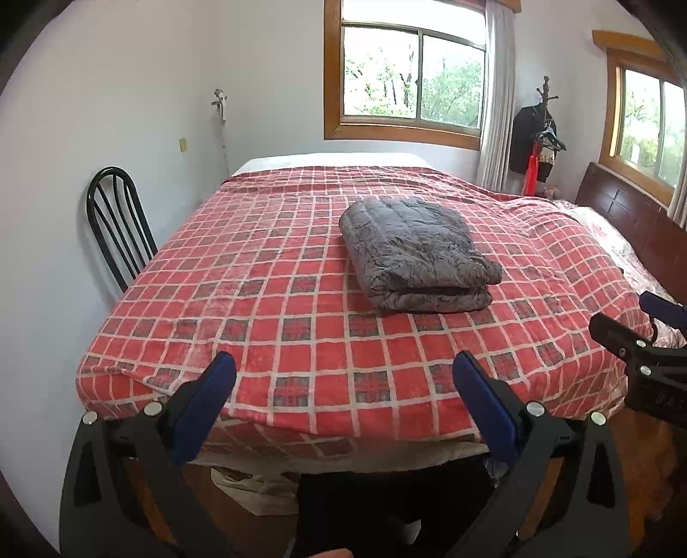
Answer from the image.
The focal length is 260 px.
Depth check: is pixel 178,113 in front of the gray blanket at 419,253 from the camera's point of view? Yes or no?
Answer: No.
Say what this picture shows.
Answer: A bedroom with a folded gray quilt lying on a bed covered in a red plaid spread, seen from behind black gripper jaws.
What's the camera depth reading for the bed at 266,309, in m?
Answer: 0.392
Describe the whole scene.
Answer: A large bed with a red checked cover fills the middle of a white-walled room, with a folded gray quilt on top and a dark headboard on the right. A black chair stands by the left wall, and a rack hung with dark and red items stands in the far corner between two wood-framed windows that look out on greenery. Black gripper parts with dark blue pads reach in from the bottom and right edges.
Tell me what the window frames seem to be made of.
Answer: Brown wood
